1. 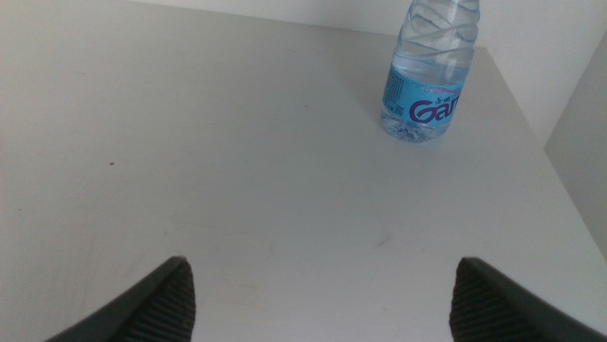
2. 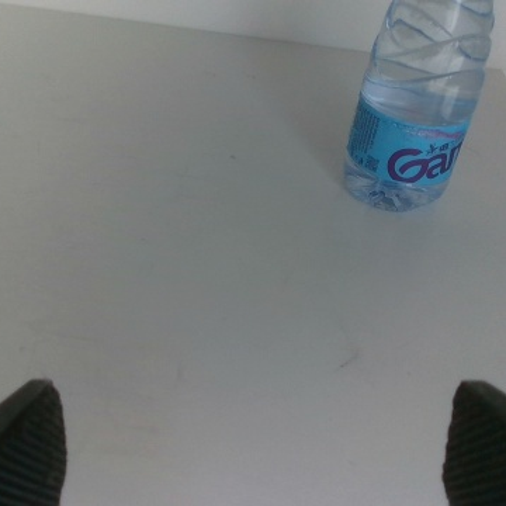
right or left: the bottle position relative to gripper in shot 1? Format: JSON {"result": "right"}
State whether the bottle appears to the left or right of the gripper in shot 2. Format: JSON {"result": "right"}
